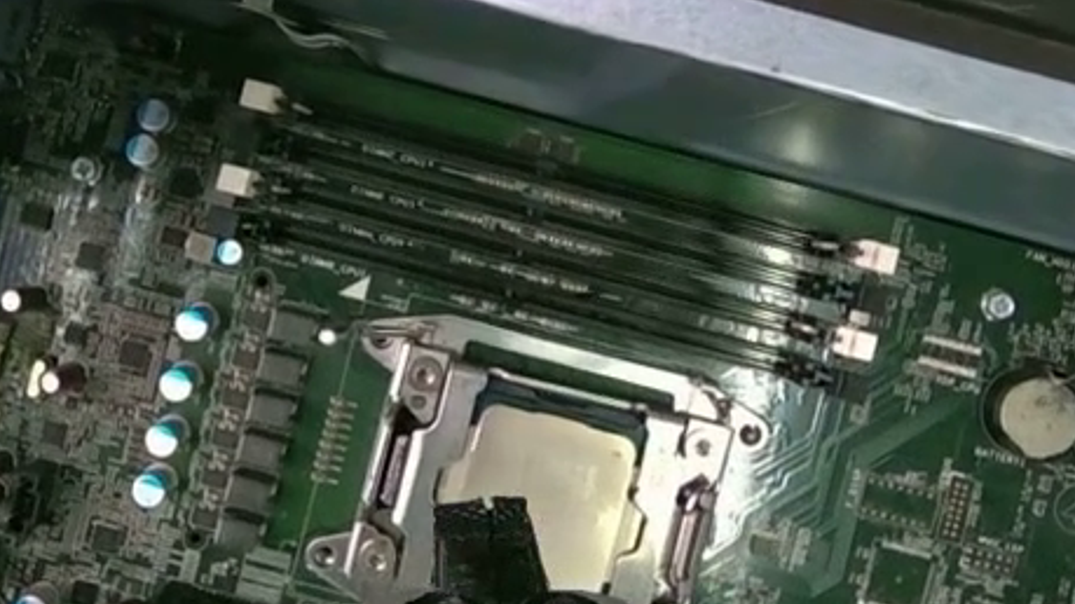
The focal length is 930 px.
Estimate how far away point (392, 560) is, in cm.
22.2
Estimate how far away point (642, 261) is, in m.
0.228
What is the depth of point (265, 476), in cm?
22.7
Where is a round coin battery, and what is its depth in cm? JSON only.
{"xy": [1036, 417], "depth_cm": 22.3}
